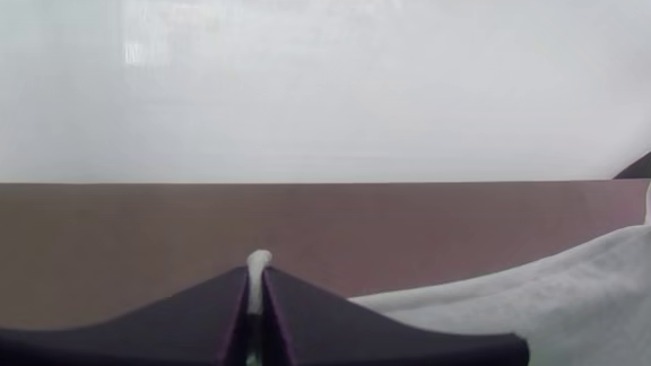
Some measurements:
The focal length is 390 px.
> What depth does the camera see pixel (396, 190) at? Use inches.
I'd estimate 8.6 inches.
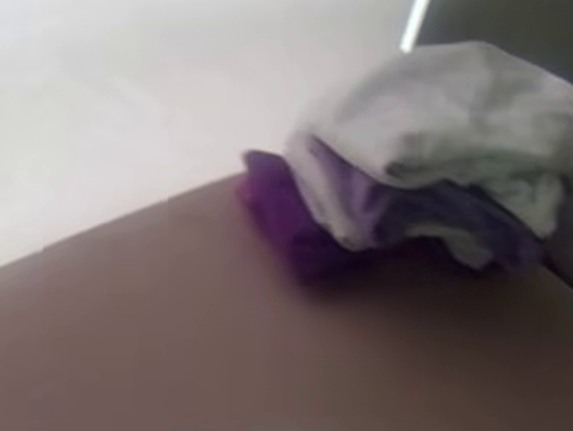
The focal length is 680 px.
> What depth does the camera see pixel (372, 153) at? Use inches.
I'd estimate 22.4 inches.
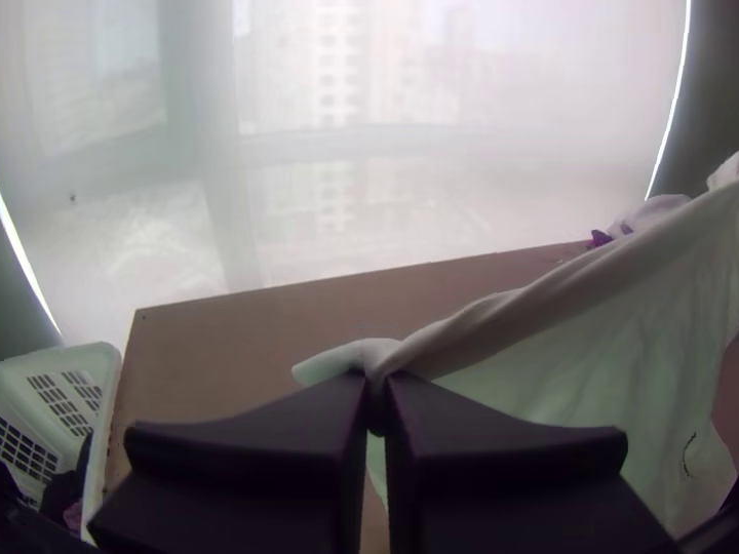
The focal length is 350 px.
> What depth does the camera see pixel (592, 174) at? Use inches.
I'd estimate 32.4 inches.
